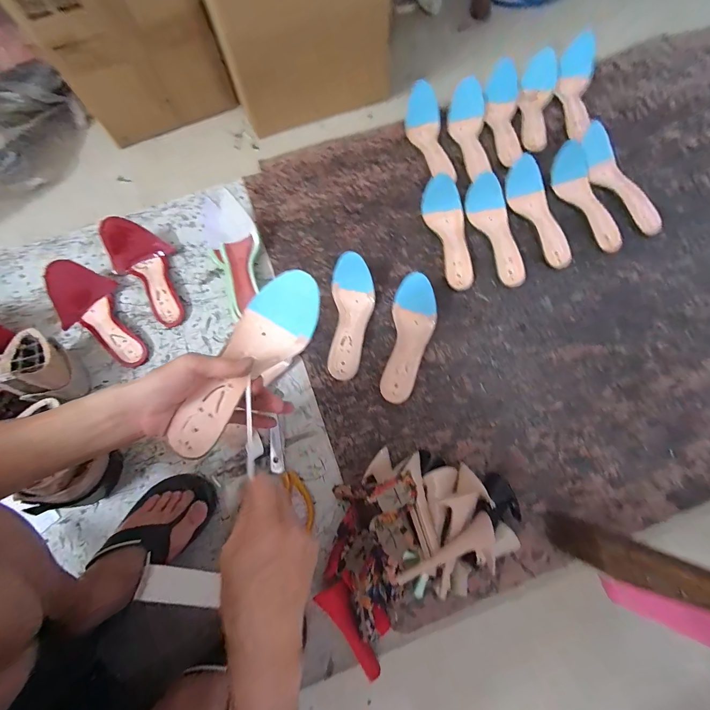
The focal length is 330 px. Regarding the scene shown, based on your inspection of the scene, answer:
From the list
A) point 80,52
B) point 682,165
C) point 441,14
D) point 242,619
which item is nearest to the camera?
point 242,619

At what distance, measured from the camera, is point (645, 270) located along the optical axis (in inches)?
24.33

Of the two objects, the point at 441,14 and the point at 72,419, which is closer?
the point at 72,419

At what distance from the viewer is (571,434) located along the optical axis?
0.544 metres

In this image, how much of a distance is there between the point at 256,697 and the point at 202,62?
0.993 metres

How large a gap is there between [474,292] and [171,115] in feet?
2.677

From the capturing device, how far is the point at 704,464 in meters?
0.528

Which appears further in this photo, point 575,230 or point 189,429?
point 575,230

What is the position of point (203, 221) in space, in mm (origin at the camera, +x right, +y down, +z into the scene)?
(-320, -282, 688)

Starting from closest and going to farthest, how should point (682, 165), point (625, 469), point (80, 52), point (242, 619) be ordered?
point (242, 619), point (625, 469), point (80, 52), point (682, 165)

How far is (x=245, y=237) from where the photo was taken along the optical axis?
24.94 inches

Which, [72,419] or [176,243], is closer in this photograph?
[72,419]

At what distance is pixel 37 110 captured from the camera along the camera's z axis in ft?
2.287

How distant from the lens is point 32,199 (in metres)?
0.731

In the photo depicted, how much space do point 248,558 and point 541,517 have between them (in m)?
0.459

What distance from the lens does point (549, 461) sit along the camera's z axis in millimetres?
523

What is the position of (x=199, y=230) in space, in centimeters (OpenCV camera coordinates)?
(-32.4, -26.0, 68.2)

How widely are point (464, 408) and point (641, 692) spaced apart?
49.0cm

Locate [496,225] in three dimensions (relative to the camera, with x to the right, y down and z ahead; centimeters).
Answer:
(27.9, -25.6, 64.5)

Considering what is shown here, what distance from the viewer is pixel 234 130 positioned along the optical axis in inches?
29.17

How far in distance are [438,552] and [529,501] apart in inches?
7.66

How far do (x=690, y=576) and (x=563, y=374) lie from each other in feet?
1.020

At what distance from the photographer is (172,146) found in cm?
75.9
